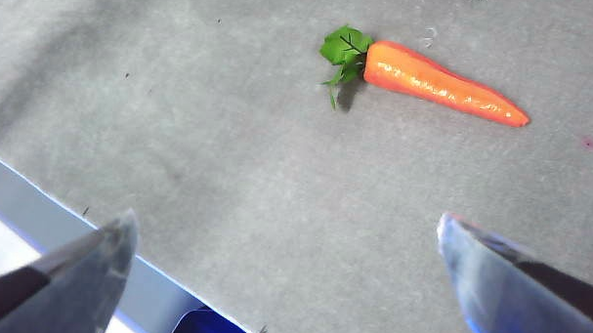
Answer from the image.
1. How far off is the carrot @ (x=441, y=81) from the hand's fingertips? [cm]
27
